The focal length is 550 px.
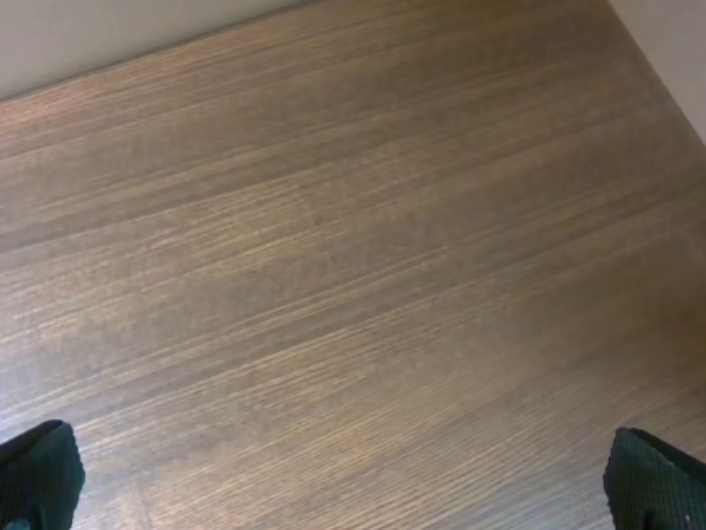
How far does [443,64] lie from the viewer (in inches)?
17.25

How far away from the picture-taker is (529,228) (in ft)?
1.329

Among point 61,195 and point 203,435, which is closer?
point 203,435

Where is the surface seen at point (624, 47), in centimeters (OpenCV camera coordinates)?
(23.3, -18.6, 46.2)

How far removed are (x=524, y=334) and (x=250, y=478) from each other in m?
0.206

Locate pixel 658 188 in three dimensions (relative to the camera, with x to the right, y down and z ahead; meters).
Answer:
(0.239, -0.060, 0.427)

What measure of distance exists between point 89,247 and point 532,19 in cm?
39.9

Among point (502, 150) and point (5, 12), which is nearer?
point (5, 12)

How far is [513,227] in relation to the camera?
0.404 m

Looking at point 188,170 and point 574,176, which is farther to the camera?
point 574,176

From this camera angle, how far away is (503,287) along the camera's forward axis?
39.0 cm

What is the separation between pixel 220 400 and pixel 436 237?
0.611ft

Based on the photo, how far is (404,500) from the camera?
0.344 m

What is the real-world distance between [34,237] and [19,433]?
128 mm

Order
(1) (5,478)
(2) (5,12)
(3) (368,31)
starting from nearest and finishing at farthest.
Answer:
1. (1) (5,478)
2. (2) (5,12)
3. (3) (368,31)

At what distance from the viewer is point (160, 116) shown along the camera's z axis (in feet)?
1.308

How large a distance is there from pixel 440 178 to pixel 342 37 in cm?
14.2

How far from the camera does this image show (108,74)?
40.4cm

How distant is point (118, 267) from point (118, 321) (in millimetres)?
37

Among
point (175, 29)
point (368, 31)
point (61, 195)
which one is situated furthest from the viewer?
point (368, 31)

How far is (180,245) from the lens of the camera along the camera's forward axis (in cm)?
37.4

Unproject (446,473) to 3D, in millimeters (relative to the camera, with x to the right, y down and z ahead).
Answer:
(60, 133, 351)

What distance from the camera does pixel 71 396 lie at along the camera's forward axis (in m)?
0.340
